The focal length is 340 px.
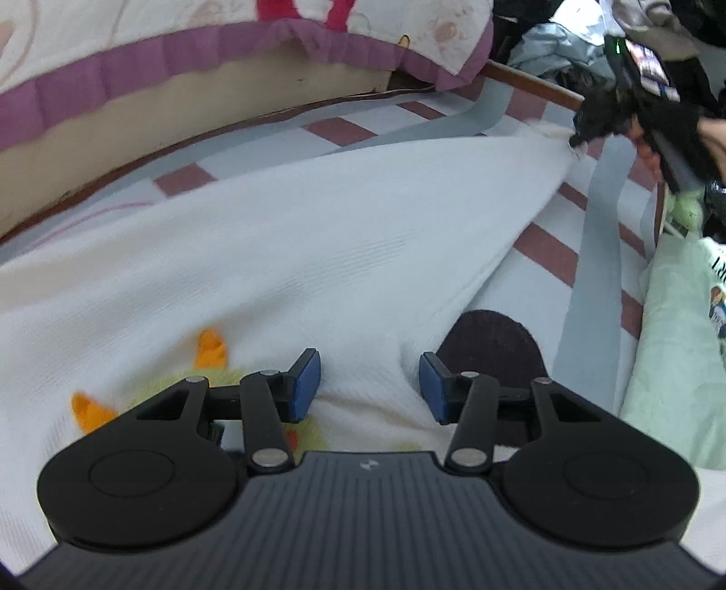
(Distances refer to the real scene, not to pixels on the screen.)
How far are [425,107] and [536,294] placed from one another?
1.286ft

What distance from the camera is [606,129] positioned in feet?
0.855

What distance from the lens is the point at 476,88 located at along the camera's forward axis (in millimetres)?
535

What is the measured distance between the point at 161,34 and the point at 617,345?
450 mm

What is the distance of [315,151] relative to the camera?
0.310 metres

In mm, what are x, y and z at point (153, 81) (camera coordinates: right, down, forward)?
(-183, -167, 207)

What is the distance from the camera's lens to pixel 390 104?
46.6 centimetres

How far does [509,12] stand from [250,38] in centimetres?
45.1

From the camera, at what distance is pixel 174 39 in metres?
0.195

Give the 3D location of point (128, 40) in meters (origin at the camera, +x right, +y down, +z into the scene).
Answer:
(-0.189, -0.187, 0.161)

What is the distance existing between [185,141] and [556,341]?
363 mm

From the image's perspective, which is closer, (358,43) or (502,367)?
(502,367)

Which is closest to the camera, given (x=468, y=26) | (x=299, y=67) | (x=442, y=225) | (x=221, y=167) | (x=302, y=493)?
(x=302, y=493)

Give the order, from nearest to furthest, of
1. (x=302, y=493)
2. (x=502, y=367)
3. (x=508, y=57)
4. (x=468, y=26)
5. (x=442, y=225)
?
(x=302, y=493), (x=502, y=367), (x=442, y=225), (x=468, y=26), (x=508, y=57)

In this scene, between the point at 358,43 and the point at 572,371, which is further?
the point at 358,43

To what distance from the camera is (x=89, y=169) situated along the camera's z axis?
0.203 m

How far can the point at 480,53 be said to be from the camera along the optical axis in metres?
0.440

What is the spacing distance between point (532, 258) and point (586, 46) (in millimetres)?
476

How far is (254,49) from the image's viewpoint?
0.263 meters

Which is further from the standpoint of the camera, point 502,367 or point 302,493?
point 502,367

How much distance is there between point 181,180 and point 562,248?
349 mm

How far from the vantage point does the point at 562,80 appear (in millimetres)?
463

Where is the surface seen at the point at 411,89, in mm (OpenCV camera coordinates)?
(79, -341, 540)
